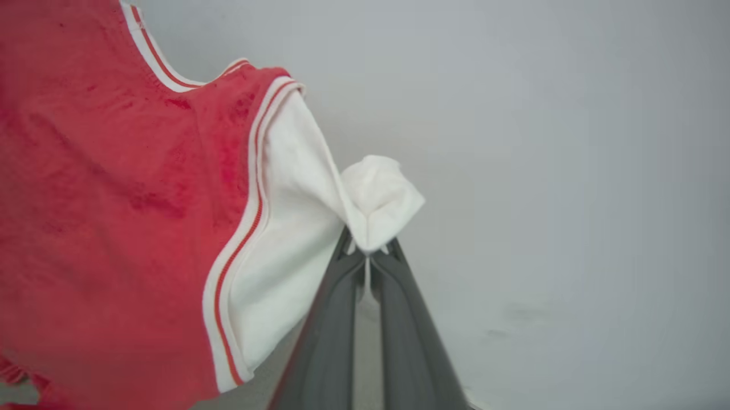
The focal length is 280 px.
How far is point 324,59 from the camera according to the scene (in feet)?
1.266

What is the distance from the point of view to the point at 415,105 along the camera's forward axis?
0.393 metres

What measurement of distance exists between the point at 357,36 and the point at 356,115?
0.104 meters

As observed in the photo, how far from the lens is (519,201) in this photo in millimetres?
420

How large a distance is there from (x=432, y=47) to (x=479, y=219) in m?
0.257

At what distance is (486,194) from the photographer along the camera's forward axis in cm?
43.4

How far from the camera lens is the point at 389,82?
0.385m

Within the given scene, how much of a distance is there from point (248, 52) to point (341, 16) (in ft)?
0.492

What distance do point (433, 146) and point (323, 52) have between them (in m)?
0.205

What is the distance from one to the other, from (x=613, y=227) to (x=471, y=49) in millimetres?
325

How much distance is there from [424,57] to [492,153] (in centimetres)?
16.6

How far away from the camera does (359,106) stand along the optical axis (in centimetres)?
41.2

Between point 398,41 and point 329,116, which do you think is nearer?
point 398,41

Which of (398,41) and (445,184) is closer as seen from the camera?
(398,41)

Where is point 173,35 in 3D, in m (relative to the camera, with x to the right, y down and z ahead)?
(-0.291, -0.256, 0.413)

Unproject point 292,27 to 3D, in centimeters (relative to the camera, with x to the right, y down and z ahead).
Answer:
(-9.6, -23.8, 37.2)

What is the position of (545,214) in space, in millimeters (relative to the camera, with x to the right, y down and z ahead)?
(271, 19, 409)

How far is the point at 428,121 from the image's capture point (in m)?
0.401

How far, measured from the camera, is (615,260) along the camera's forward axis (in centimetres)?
38.1

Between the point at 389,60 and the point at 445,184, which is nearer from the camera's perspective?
the point at 389,60

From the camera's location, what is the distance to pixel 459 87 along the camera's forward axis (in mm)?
367
